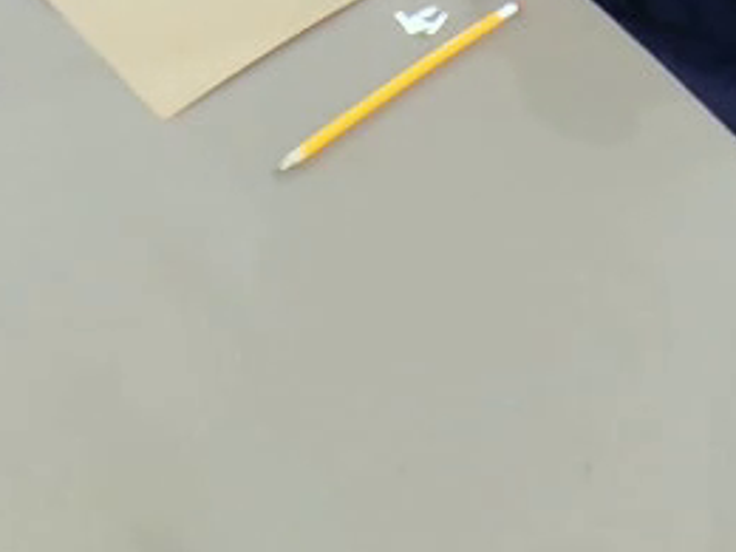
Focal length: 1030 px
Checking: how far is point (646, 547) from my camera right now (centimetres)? About 45.7 centimetres from the camera.
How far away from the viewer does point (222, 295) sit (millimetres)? Around 501 millimetres.
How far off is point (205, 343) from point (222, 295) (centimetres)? Just about 2.6 centimetres.
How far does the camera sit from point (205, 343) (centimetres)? Maybe 48.9 centimetres.
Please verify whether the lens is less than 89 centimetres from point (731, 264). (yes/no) Yes.
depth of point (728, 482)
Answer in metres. Depth: 0.474 metres.
